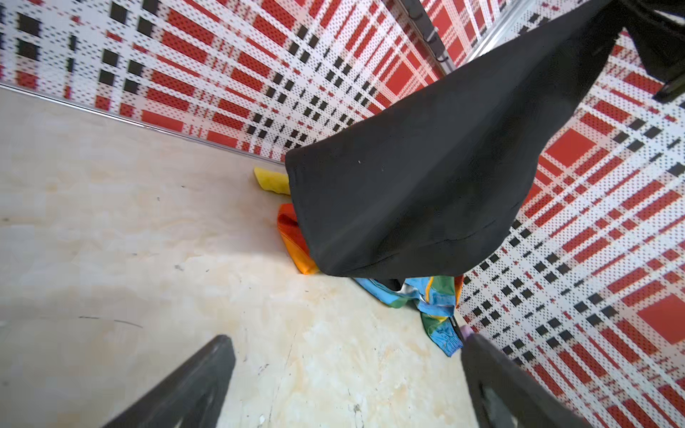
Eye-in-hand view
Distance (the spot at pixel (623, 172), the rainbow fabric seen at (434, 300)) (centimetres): 50.2
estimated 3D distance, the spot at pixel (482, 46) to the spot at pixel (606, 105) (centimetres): 35.4
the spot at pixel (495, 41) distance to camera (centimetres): 72.6
